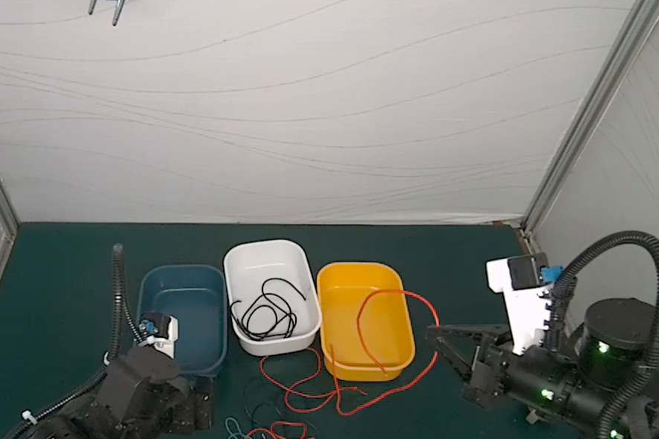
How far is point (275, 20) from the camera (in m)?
0.91
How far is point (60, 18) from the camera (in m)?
0.91
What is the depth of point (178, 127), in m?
1.08
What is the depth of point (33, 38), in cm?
92.7
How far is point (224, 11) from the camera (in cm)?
89.2
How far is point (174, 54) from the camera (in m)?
0.95
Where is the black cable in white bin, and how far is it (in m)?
(272, 317), 1.068 m
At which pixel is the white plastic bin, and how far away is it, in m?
(272, 287), 1.117 m
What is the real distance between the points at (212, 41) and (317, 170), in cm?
36.8
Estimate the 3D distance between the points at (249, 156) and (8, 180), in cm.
51.8
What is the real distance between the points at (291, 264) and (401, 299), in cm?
23.2
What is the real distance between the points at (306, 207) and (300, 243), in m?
0.14
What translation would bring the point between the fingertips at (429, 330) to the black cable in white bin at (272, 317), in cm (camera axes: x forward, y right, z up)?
46.1, -15.7, -2.1
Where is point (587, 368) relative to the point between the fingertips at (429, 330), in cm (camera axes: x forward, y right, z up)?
-16.4, 7.5, -1.4
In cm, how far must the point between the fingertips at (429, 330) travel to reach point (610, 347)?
20.4
